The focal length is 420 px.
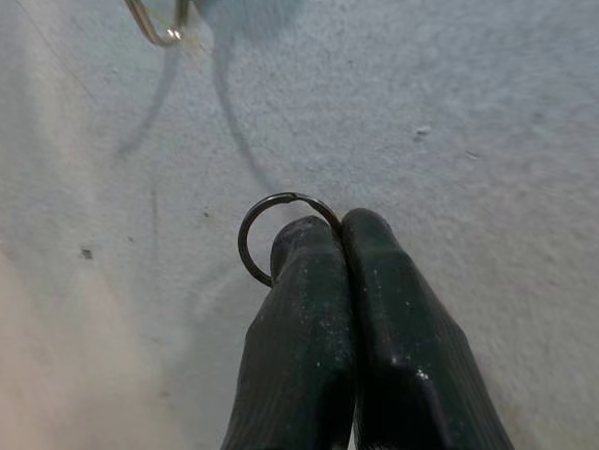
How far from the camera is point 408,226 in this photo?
0.099 metres

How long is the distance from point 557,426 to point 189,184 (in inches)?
4.85

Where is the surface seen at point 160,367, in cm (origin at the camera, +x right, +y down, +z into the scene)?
(-6.6, 6.7, 19.8)

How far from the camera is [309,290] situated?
0.067m

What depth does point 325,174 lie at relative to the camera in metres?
0.108

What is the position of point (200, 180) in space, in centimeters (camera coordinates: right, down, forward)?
(-3.3, -1.5, 13.8)

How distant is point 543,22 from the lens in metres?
0.073

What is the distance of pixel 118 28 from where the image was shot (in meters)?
0.133

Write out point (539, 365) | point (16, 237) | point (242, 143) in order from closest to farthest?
point (539, 365), point (242, 143), point (16, 237)

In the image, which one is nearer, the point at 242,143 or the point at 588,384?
the point at 588,384

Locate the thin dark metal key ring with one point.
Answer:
(267,228)

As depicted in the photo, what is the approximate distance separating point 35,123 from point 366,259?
0.559ft

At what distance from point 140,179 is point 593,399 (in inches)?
5.90

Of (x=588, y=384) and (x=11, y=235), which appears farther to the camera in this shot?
(x=11, y=235)

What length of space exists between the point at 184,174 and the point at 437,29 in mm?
92

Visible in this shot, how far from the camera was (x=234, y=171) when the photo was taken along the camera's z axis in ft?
0.419

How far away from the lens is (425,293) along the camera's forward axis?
7.9 centimetres

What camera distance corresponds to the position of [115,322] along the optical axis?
0.207 metres
